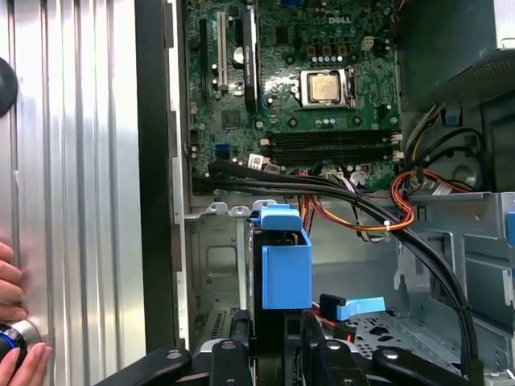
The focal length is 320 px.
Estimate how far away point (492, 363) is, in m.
0.24
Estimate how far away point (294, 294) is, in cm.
12.4
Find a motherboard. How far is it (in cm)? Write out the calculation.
Position in the image: (292, 80)
Edge pixels: (189, 94), (397, 94)
Apparent size = 397 - 189 = 208 px
Real size ≈ 24.2 cm
Depth = focal length × real size / apparent size = 320 × 24.2 / 208 = 37.2 cm
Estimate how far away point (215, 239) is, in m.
0.38
